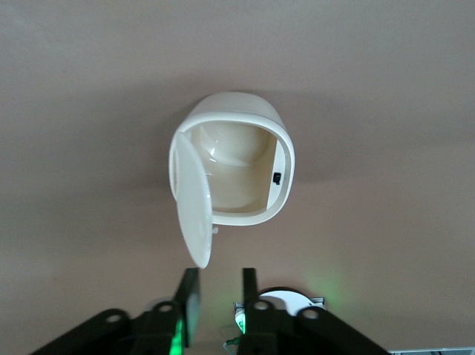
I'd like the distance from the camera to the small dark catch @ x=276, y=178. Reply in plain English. Its depth is about 0.308 m.
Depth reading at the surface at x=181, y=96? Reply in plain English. I'd estimate 0.396 m.
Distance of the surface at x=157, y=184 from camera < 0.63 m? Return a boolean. True
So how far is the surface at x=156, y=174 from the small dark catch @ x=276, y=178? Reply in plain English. It's about 0.228 m.
